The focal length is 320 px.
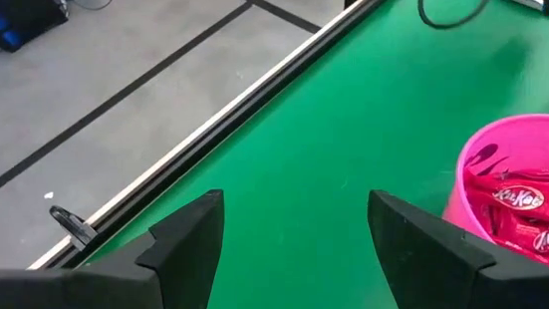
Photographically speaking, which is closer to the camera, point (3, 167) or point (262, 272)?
point (262, 272)

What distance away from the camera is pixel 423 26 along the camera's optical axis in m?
0.509

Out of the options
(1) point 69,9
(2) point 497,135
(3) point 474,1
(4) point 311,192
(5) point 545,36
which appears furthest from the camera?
(1) point 69,9

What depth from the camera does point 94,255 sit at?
1.248ft

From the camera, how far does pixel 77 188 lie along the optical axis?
4.883ft

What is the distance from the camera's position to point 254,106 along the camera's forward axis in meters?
0.458

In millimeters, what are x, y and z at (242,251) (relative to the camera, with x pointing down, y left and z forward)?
(107, 35, 358)

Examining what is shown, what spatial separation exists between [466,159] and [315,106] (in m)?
0.218

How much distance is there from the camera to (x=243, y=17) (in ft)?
6.656

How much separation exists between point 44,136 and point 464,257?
2089 millimetres

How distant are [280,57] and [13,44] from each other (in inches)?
75.29

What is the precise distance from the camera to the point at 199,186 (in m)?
0.409

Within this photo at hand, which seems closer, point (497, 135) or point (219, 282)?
point (497, 135)

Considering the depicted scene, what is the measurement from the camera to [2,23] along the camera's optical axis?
6.891 ft

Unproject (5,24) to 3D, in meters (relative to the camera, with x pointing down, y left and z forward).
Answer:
(-0.873, 1.806, 2.113)

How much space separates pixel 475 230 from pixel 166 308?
0.774 ft

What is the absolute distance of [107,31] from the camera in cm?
216.7

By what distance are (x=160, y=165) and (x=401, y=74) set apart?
35.7 centimetres

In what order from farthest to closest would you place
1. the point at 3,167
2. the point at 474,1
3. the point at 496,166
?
the point at 3,167
the point at 474,1
the point at 496,166

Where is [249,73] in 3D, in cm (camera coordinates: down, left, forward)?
(-44.0, 13.6, 174.3)

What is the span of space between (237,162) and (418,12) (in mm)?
392

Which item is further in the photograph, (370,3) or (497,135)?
(370,3)

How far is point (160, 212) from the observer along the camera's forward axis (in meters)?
0.398
